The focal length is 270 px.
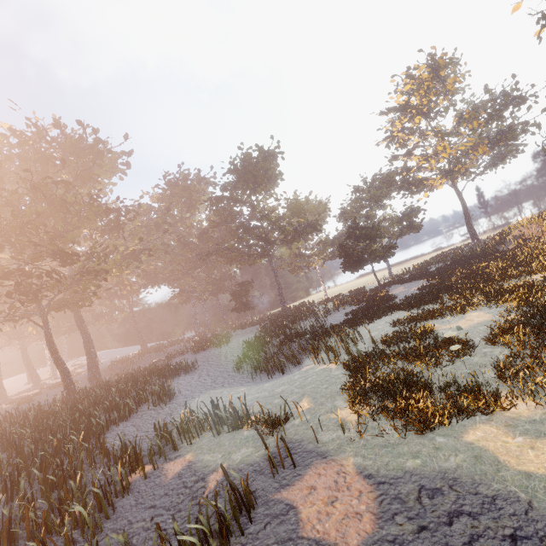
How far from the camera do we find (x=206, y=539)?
5.77m

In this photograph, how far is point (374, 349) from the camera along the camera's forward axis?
44.4ft

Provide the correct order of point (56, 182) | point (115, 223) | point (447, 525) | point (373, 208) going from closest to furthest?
1. point (447, 525)
2. point (56, 182)
3. point (115, 223)
4. point (373, 208)

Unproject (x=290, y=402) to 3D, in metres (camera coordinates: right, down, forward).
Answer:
(0.76, 5.58, 11.79)

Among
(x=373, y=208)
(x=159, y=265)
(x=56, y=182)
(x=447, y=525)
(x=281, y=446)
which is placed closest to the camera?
(x=447, y=525)

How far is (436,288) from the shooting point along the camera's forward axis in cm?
2214

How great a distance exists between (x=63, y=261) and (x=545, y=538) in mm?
29296

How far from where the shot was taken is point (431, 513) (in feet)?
16.5

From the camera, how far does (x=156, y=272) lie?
52.7 m

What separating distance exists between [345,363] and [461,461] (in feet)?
24.7

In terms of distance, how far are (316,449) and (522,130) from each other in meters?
57.1

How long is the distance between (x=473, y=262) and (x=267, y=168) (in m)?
30.0

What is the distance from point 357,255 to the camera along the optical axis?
31953 mm

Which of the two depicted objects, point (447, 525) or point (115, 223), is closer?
point (447, 525)

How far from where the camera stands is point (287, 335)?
24391 millimetres

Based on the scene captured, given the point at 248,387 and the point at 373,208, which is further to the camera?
the point at 373,208

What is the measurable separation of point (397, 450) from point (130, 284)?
5347cm

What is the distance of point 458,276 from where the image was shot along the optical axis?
24.7 m

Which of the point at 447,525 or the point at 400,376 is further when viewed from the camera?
the point at 400,376

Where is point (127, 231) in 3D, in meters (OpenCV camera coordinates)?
(-19.80, -5.63, 37.16)

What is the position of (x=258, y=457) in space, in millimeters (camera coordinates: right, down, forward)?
(-473, 5846, 8641)

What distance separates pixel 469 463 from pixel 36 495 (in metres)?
14.5

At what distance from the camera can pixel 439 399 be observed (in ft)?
27.2
